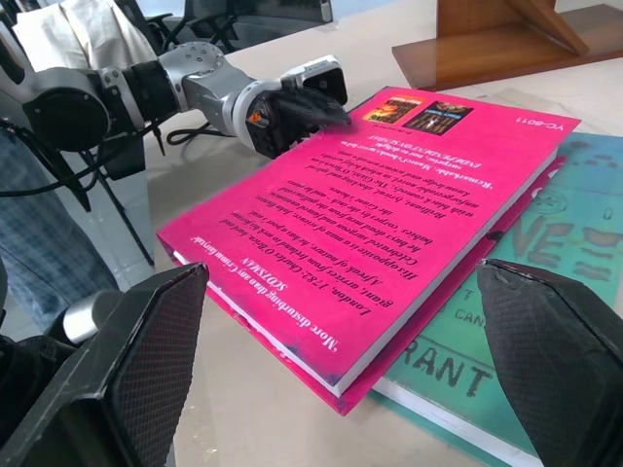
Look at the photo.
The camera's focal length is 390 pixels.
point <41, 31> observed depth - 1.141 m
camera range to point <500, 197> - 0.206 m
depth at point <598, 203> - 0.222 m
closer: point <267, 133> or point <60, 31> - Point <267, 133>
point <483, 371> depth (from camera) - 0.165 m
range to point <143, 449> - 0.063 m
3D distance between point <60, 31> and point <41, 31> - 0.051 m
